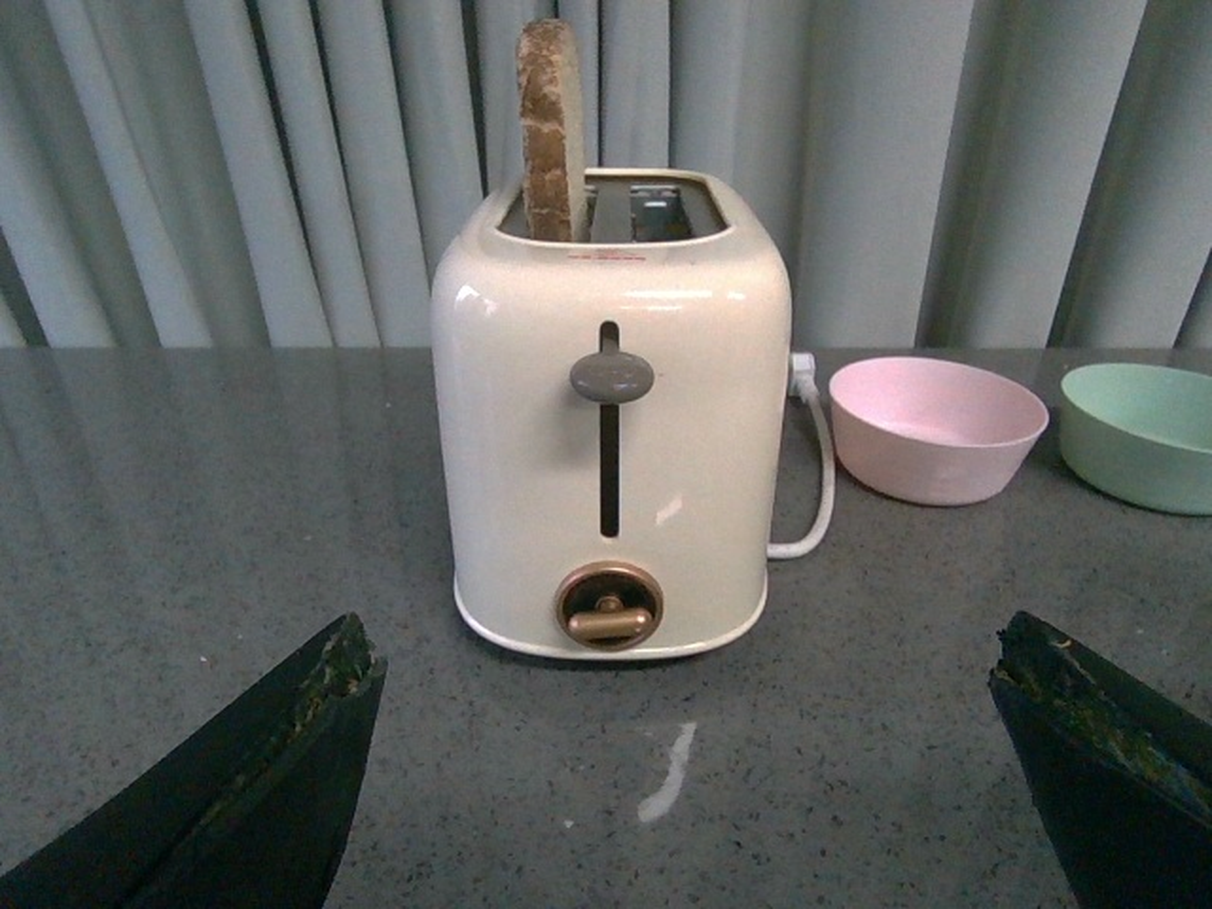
how wide would u say the toaster is
I need it in cm. 11.8 cm
Quick check: width of the shallow pink bowl at 974,415? I need it in cm. 9.9 cm
What's farther from the viewpoint: the shallow pink bowl at 974,415 or the toaster? The shallow pink bowl
The green bowl at 1159,472 — depth? I need it in cm. 39.4 cm
